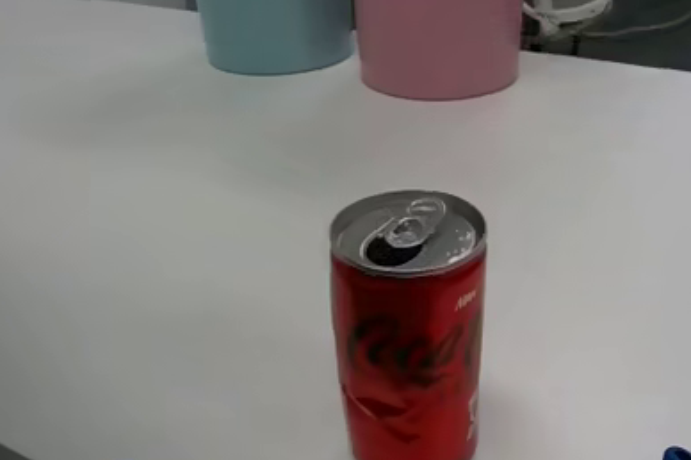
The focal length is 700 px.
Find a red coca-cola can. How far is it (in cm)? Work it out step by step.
Pixel: (410, 341)
Opposite edges: (335, 339), (481, 339)
Span in pixels = 481 − 335 = 146 px
True span ≈ 5.0 cm
Distance = focal length × true span / span in pixels = 700 × 5.0 / 146 = 24.0 cm
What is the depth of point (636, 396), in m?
0.309
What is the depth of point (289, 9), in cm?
64.8
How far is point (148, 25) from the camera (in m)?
0.845
